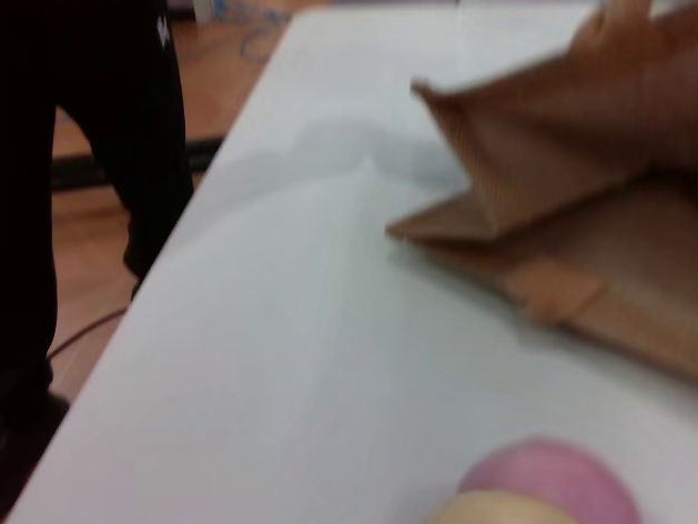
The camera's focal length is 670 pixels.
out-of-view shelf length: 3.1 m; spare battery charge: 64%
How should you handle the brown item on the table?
Grip it gently by an edge so that it doesn't crease or tear.
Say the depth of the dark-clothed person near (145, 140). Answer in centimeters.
Around 99.3 cm.
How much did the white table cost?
I can't tell the table's price from a photo.
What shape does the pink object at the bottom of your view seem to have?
It has a rounded, dome-like outline.
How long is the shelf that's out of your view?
The shelf is 3.1 m long.
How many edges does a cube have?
A cube has 12 edges.
